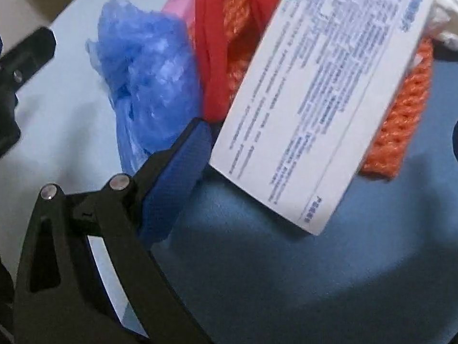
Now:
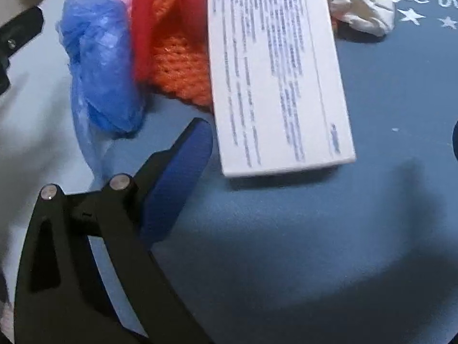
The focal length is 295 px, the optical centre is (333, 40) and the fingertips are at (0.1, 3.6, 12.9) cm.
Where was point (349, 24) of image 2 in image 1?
[445, 43]
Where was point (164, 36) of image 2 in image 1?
[234, 59]
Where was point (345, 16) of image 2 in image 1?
[441, 34]
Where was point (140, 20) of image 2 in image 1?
[213, 44]
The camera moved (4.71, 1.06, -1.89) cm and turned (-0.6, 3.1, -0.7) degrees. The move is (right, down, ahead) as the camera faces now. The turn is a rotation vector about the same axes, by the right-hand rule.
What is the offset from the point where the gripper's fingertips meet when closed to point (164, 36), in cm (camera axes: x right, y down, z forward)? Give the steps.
Match in image 1: (234, 59)
Lens distortion: too large to triangulate
Depth by eye ≈ 16.8 cm
Right of the camera ≈ -10.9 cm
Down from the camera ≈ -0.2 cm
Offset = (right, down, depth) - fingertips = (-10.9, -0.2, 16.8) - (0.1, 3.6, 12.9) = (-11.0, -3.8, 3.9) cm
Between the fingers? no
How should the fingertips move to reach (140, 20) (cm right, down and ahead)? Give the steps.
Match in image 1: (213, 44)
Lens distortion: too large to triangulate
Depth by eye ≈ 13.5 cm
Right of the camera ≈ -10.5 cm
Down from the camera ≈ -1.0 cm
Offset = (right, down, depth) - fingertips = (-10.5, -1.0, 13.5) - (0.1, 3.6, 12.9) = (-10.6, -4.6, 0.6) cm
Between the fingers? no
